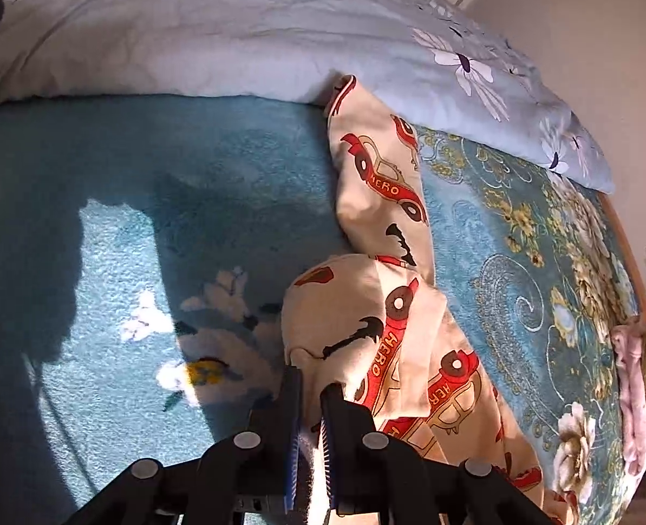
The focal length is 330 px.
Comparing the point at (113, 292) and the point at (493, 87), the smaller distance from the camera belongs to the point at (113, 292).
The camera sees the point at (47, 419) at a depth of 12.8cm.
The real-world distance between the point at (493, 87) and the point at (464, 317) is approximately 46.7cm.
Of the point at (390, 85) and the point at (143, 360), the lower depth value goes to the point at (143, 360).
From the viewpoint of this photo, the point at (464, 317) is 28.4cm away.
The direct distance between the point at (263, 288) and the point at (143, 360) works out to 9.1cm.
